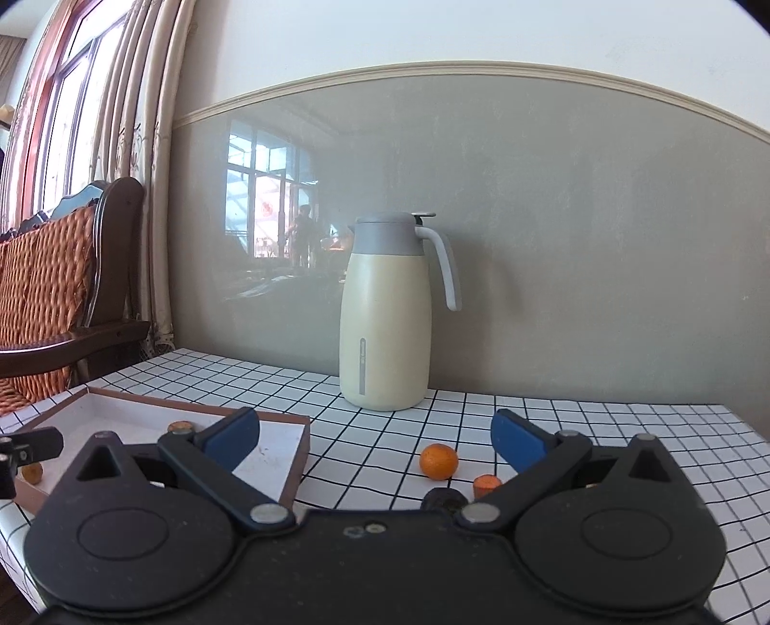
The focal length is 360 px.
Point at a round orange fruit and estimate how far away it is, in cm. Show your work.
Location: (439, 461)
Endpoints: (419, 462), (458, 462)
Size in the image = 458 − 419 = 39 px
Actual size ≈ 3.8 cm
Depth = focal length × actual size / size in the image = 360 × 3.8 / 39 = 35.1 cm
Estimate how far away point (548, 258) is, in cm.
51.3
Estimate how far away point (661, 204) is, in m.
0.429
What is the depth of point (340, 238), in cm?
61.6
